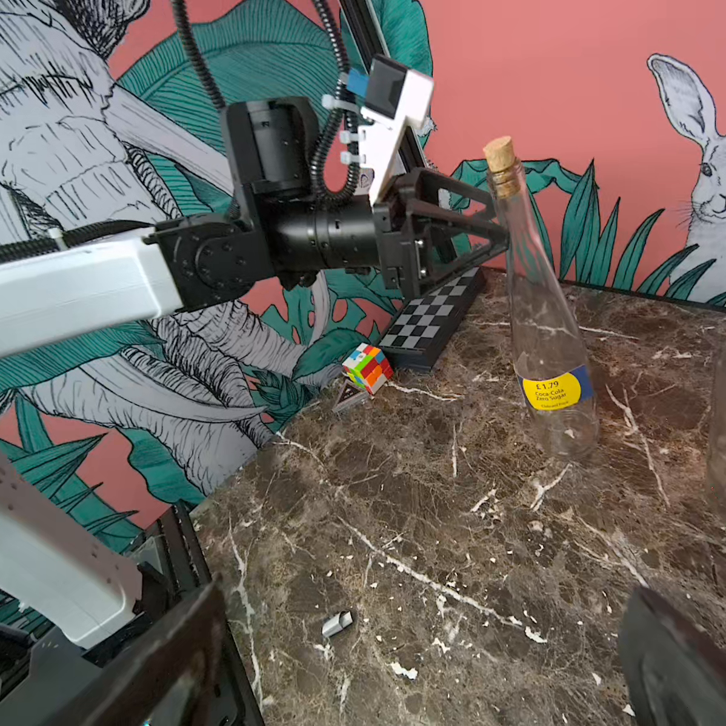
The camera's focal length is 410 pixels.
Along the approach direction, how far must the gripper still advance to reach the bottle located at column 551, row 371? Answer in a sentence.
The along-axis distance from the fingertips to the bottle located at column 551, row 371 works out to 296 millimetres.
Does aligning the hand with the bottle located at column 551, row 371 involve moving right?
yes
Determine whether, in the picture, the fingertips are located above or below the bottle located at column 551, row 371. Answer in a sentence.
The fingertips appear below the bottle located at column 551, row 371 in the picture.
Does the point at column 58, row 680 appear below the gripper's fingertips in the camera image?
Yes.
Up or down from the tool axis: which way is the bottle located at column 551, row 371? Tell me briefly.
It's down in the gripper's frame.
